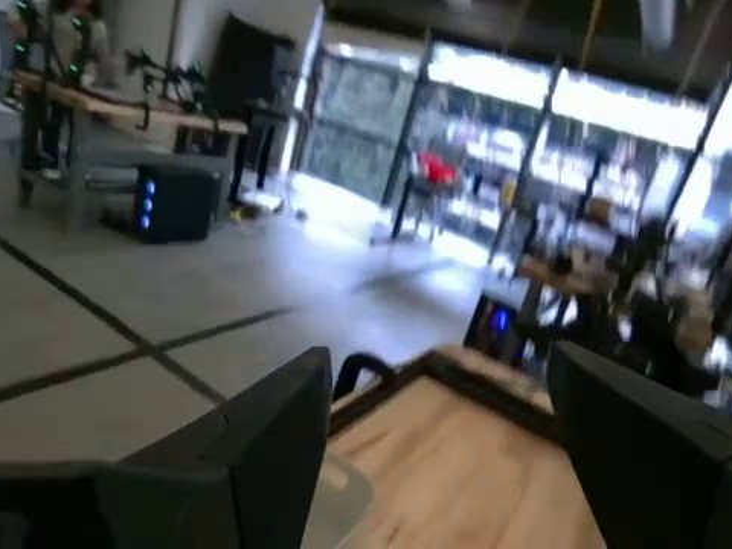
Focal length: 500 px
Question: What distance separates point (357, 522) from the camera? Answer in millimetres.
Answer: 472 mm

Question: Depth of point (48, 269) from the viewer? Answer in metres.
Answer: 2.727 m

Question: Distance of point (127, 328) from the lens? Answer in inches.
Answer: 94.2 in

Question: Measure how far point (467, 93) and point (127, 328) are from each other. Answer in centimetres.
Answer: 356.1 cm

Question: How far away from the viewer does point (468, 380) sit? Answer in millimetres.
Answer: 908 mm

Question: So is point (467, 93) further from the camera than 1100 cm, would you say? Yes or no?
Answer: no

